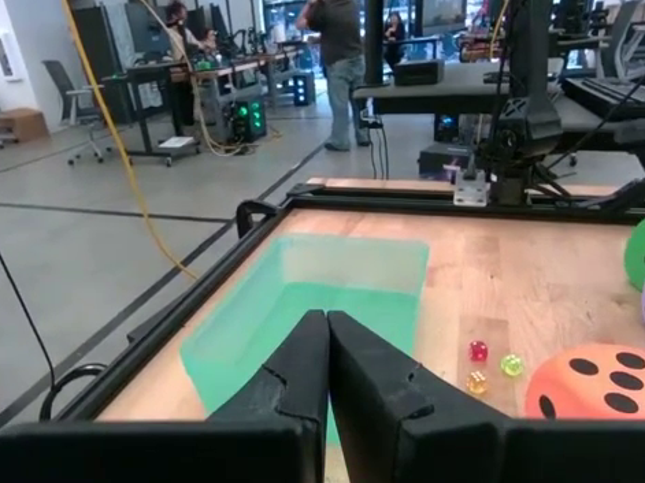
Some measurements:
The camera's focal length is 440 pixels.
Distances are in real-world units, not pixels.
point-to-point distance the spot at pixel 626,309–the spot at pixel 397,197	15.6 inches.
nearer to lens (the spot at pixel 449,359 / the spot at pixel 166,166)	The spot at pixel 449,359.
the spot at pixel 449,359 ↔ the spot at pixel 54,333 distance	77.2 inches.
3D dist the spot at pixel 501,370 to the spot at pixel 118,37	201.3 inches.
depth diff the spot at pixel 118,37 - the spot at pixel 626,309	154.6 inches.
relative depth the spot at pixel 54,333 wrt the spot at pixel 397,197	41.4 inches.
